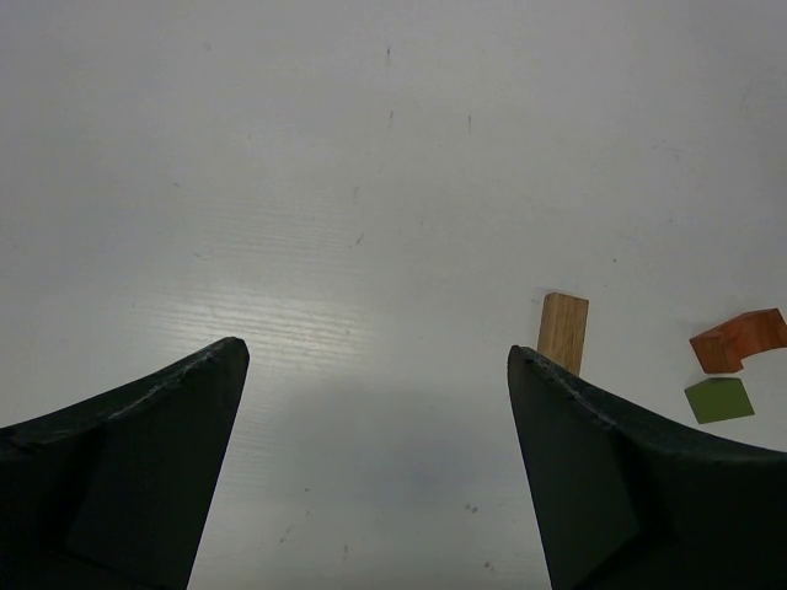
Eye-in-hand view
### How far is the orange arch block in front of your fingers, counting only the gripper's forward direction? Roughly is fine.
Measured along the approach axis, the fingertips are short of the orange arch block by 14 cm.

### Does the end effector have to travel left to line up with the orange arch block?
no

